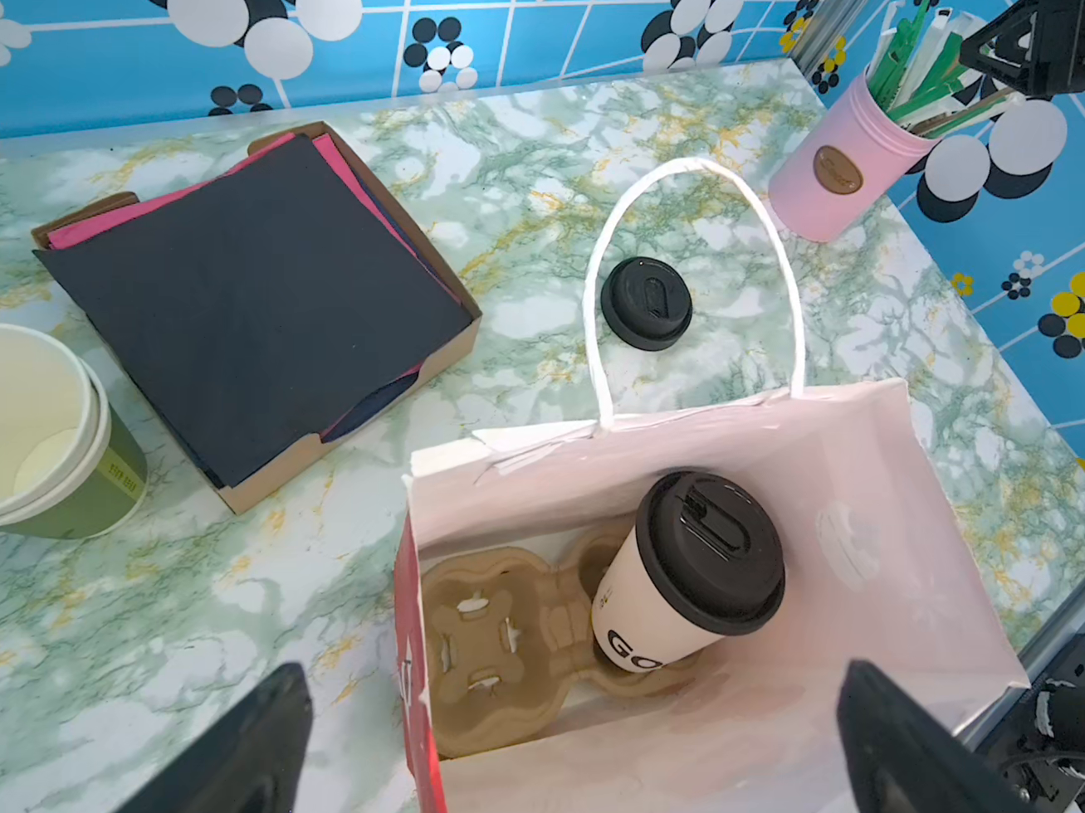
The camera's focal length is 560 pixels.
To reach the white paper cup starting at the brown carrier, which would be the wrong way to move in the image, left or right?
left

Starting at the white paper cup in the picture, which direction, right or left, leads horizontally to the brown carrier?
left

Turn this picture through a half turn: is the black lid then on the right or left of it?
left

